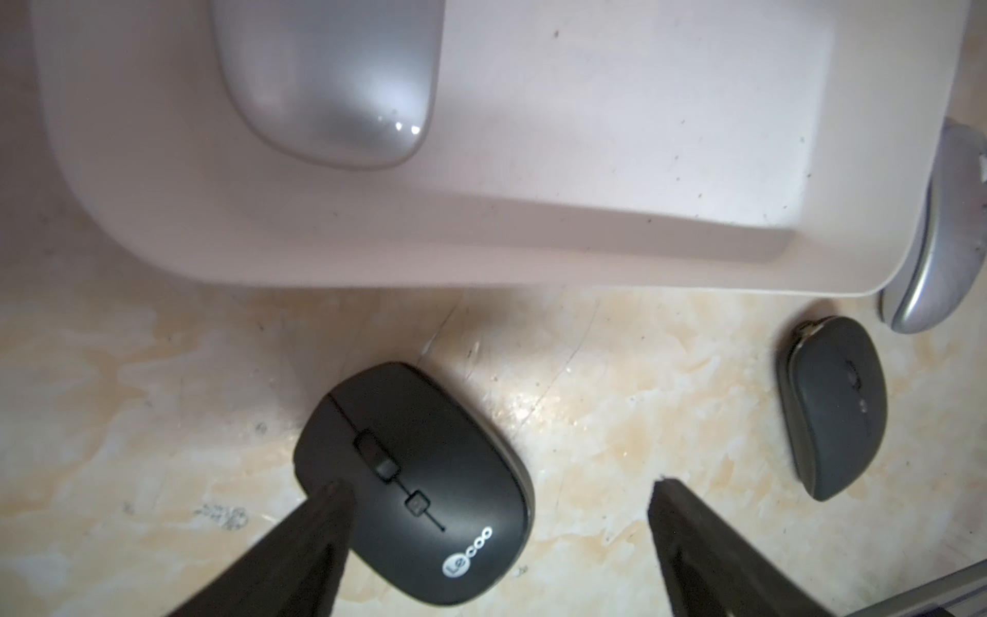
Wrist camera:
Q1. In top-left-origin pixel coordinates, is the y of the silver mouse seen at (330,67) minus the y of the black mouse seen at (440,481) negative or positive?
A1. Negative

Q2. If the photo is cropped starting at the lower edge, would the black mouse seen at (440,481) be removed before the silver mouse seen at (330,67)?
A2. Yes

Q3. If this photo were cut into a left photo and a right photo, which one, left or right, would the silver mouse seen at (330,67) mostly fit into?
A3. Left

